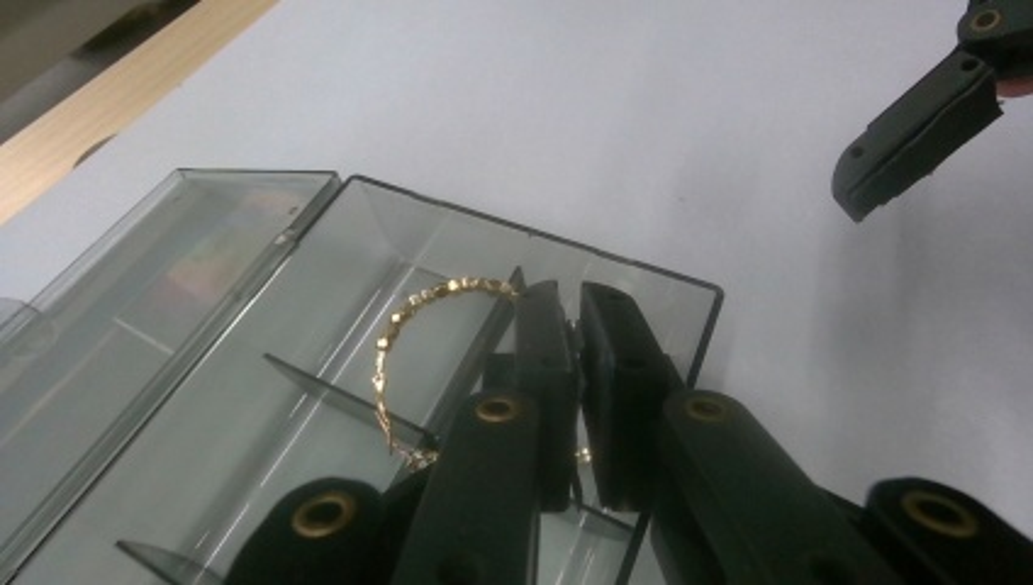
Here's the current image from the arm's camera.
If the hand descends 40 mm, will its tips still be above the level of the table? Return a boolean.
true
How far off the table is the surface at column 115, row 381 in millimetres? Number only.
0
